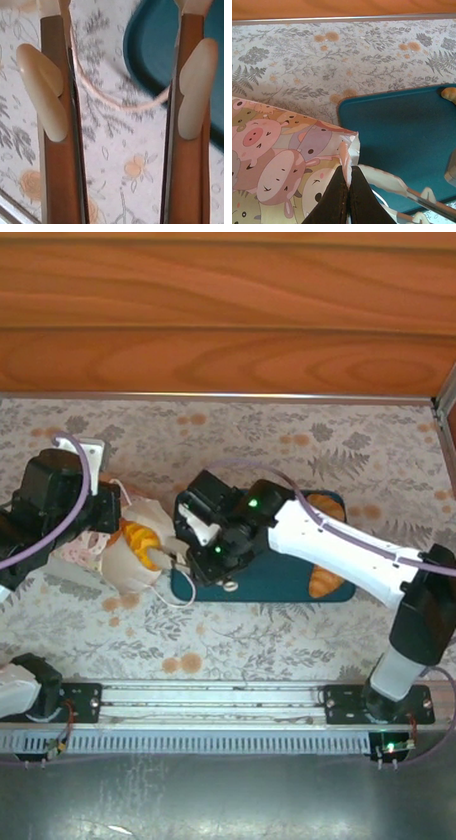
The distance between the lens and pixel (x=8, y=176) is 11.1 in.
The distance from the camera to pixel (x=16, y=99) is 10.4 in.
Relative to the camera, pixel (x=126, y=212) sits at a depth of 10.0 in.
From pixel (x=16, y=99) to pixel (x=222, y=59) it is 6.2 in.
Pixel (x=92, y=9) appears at a camera distance of 9.1 in.
Looking at pixel (x=222, y=59) and pixel (x=136, y=219), the one further back is pixel (x=136, y=219).
In camera coordinates, pixel (x=147, y=77) has a depth of 8.8 in.
The distance separating pixel (x=136, y=219) and pixel (x=92, y=9) is roughly 6.3 in.
